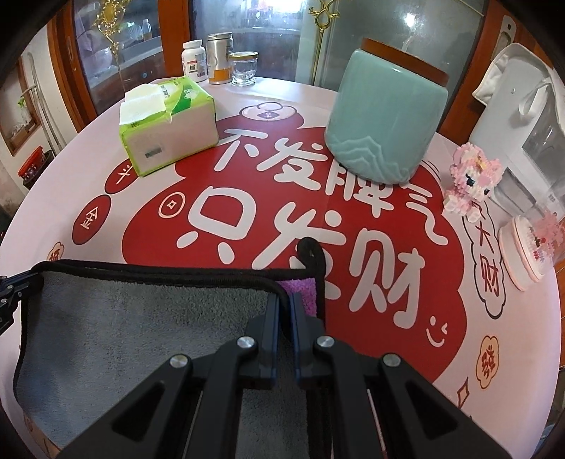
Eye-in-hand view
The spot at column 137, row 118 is 6.4 cm above the work surface.
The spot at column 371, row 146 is 4.5 cm above the work surface.
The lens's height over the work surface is 14.4 cm.
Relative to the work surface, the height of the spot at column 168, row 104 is 6.4 cm.
